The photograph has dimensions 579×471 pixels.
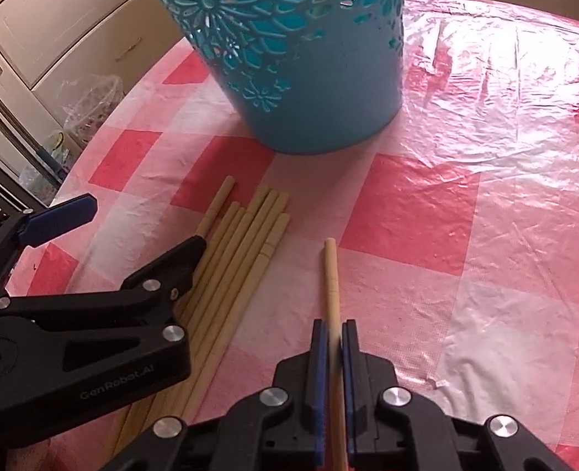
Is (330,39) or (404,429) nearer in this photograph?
(404,429)

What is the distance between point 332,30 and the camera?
115 mm

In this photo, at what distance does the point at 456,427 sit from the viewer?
0.066 meters

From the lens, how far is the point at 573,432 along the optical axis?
0.245 feet

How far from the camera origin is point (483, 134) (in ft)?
0.505

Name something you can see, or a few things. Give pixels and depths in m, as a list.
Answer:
- single chopstick (332,276): 0.139 m
- basket (292,16): 0.107 m

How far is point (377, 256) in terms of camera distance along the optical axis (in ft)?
0.461

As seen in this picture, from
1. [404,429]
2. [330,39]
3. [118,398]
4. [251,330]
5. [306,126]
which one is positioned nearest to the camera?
[404,429]

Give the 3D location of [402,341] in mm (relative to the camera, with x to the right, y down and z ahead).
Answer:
(42, 40, 119)

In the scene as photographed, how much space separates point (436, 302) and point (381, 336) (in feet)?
0.085

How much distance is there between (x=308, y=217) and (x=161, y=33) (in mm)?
1409

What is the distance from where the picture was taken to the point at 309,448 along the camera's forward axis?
6.4 centimetres

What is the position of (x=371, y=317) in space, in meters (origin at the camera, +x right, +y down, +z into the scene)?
(0.032, 0.032, 0.128)

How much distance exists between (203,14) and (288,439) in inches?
5.67

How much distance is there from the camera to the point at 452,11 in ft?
0.727

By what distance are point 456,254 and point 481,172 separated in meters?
0.048

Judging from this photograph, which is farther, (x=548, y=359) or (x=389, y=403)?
(x=548, y=359)

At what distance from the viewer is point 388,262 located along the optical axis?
138 millimetres
